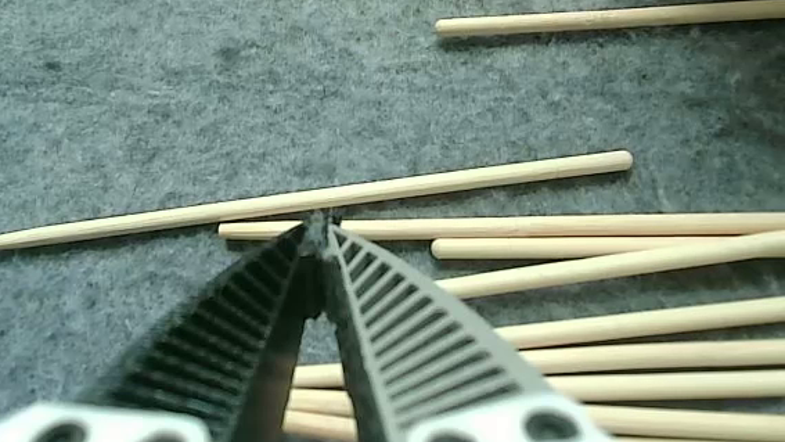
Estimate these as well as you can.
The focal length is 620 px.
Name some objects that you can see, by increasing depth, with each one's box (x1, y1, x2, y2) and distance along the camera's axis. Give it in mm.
1. wooden chopstick: [289, 370, 785, 416], 147 mm
2. wooden chopstick: [294, 339, 785, 388], 149 mm
3. wooden chopstick: [219, 212, 785, 241], 160 mm
4. wooden chopstick: [431, 236, 723, 260], 165 mm

